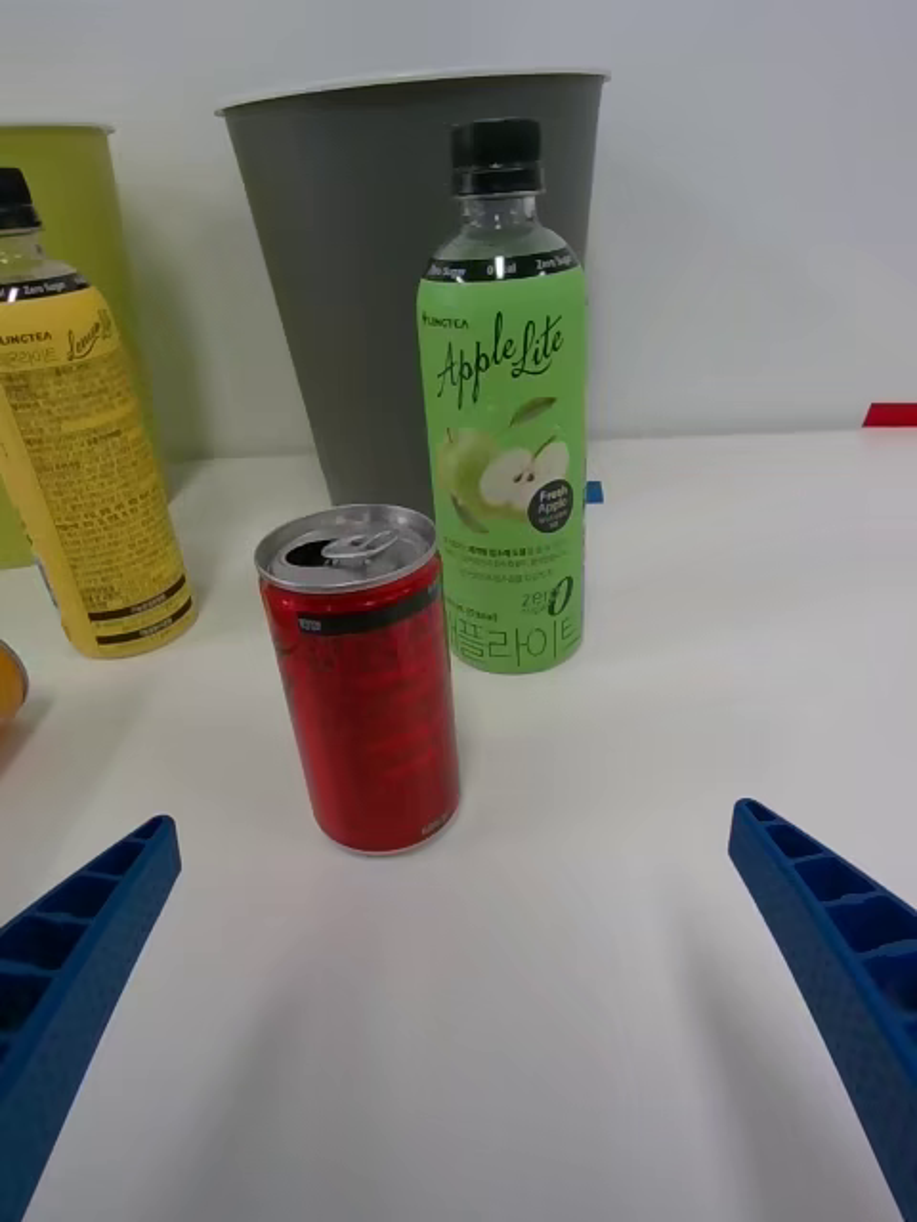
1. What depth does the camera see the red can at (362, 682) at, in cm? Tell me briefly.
The depth of the red can at (362, 682) is 20.6 centimeters.
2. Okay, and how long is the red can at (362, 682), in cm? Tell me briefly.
Physically, the red can at (362, 682) is about 11.3 centimeters in length.
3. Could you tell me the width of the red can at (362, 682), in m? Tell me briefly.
The width across the red can at (362, 682) works out to 0.050 meters.
